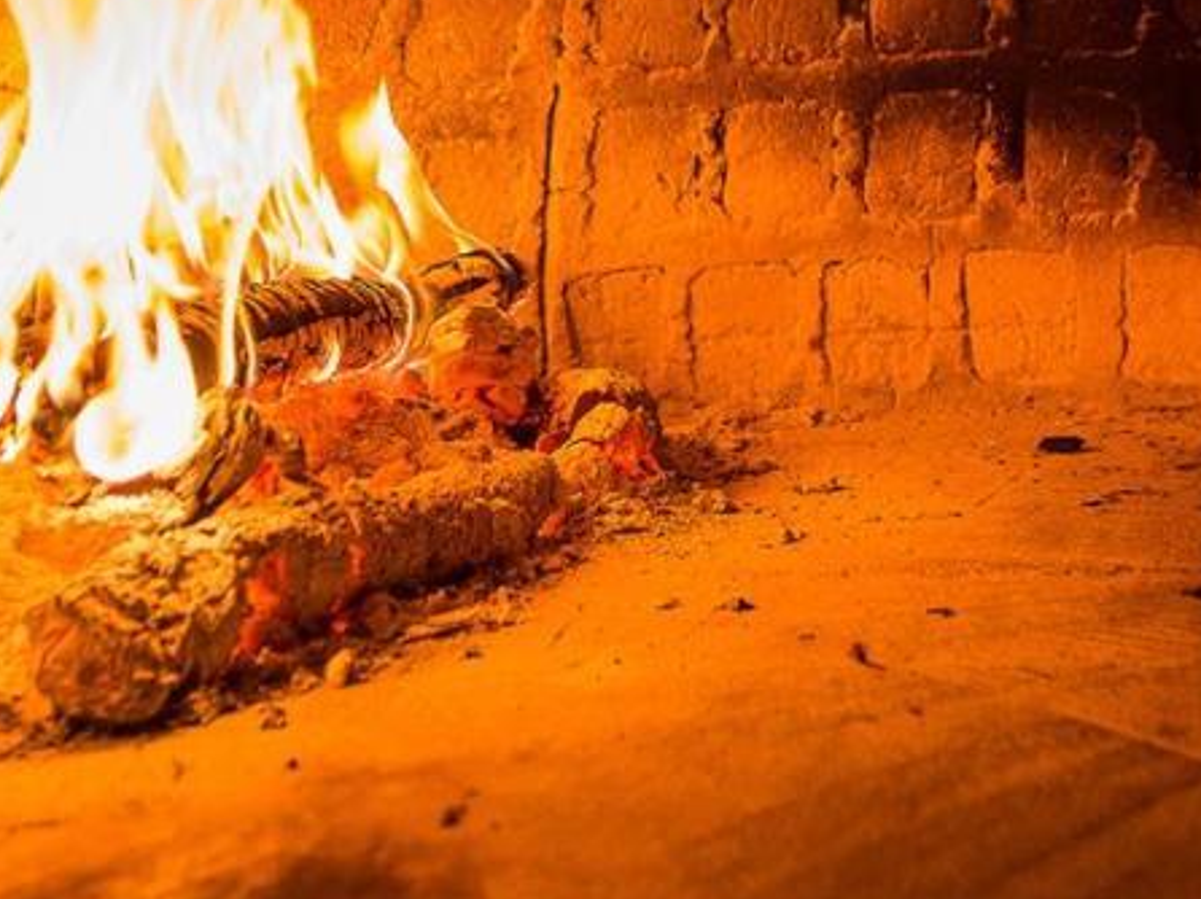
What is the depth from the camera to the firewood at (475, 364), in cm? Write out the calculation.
Edge pixels: (484, 302), (484, 422)
True size across the view ≈ 9.3 cm
Apparent size = 422 - 302 = 120 px
Focal length ≈ 2200 px
Distance = focal length × true size / apparent size = 2200 × 9.3 / 120 = 170.5 cm
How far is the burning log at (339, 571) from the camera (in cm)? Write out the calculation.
Edge pixels: (32, 686), (653, 416)
True size across the view ≈ 40.5 cm
Apparent size = √((653 - 32)² + (686 - 416)²) = 677 px
Distance = focal length × true size / apparent size = 2200 × 40.5 / 677 = 131.6 cm
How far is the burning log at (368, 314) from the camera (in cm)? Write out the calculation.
Edge pixels: (241, 328), (529, 283)
True size across the view ≈ 21.4 cm
Apparent size = √((529 - 241)² + (328 - 283)²) = 291 px
Distance = focal length × true size / apparent size = 2200 × 21.4 / 291 = 161.8 cm
